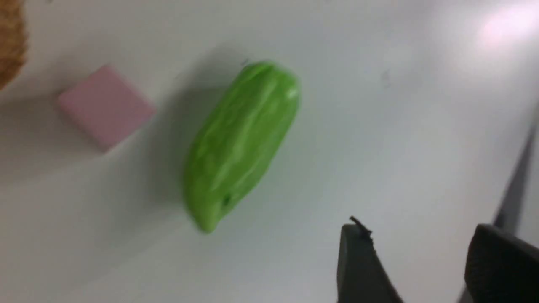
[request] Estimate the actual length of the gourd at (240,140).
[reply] 11.1 cm
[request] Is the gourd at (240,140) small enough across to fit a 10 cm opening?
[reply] Yep
